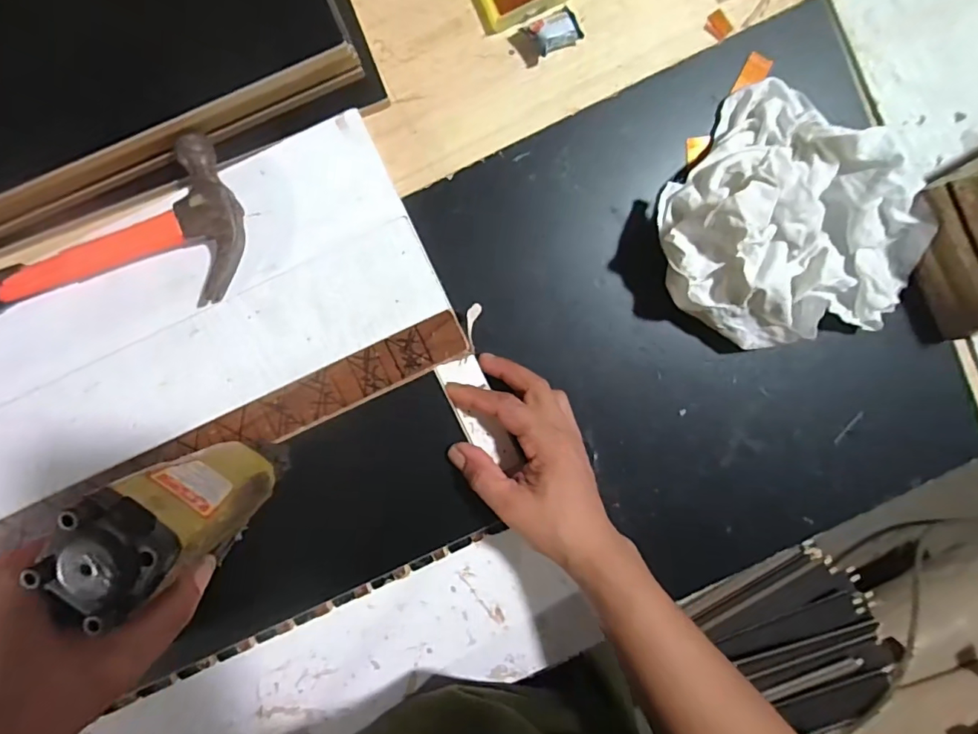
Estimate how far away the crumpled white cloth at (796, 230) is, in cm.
34.8
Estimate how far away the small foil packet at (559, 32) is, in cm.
36.0
